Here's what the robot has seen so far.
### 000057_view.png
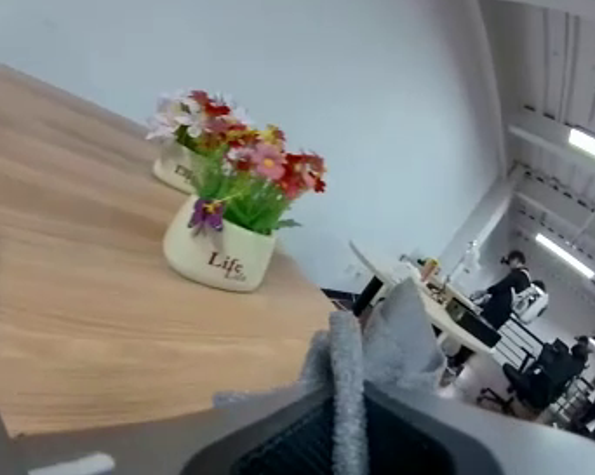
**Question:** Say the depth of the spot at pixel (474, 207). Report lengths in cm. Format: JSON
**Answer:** {"answer_cm": 320.5}

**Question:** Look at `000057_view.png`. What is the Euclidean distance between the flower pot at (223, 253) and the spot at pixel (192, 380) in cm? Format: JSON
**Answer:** {"answer_cm": 13.6}

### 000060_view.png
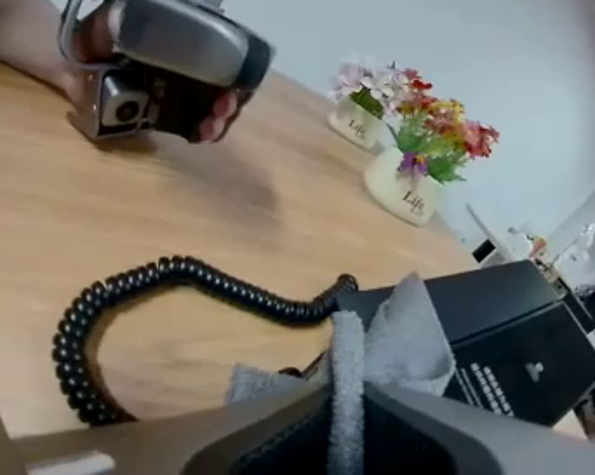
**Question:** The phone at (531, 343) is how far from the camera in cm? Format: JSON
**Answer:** {"answer_cm": 11.7}

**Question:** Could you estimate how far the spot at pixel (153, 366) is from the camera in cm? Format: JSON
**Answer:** {"answer_cm": 10.0}

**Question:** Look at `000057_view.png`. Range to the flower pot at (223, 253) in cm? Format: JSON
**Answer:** {"answer_cm": 28.4}

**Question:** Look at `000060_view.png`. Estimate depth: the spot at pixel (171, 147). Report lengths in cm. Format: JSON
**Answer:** {"answer_cm": 22.4}

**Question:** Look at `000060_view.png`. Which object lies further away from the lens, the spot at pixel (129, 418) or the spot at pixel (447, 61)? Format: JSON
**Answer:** {"answer": "spot at pixel (447, 61)"}

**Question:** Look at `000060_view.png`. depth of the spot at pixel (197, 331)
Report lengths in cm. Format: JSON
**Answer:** {"answer_cm": 12.1}

